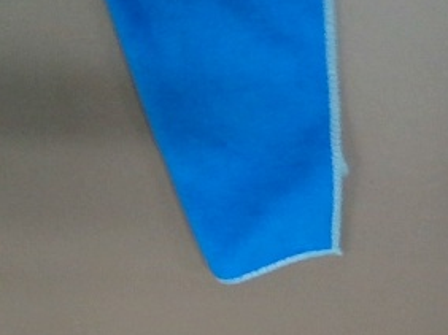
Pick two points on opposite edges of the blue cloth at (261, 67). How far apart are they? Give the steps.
Actual size ≈ 12.8 cm
Opposite edges: (143, 107), (334, 43)
Size in pixels = √((334 - 143)² + (107 - 43)²) = 201 px
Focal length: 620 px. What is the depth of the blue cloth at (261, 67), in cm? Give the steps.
Depth = focal length · actual size / size in pixels = 620 · 12.8 / 201 = 39.5 cm
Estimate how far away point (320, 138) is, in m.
0.412
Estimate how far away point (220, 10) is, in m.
0.368
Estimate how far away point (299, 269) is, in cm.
47.8
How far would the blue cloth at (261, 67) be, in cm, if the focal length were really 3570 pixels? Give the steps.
Depth = focal length · actual size / size in pixels = 3570 · 12.8 / 201 = 227.3 cm
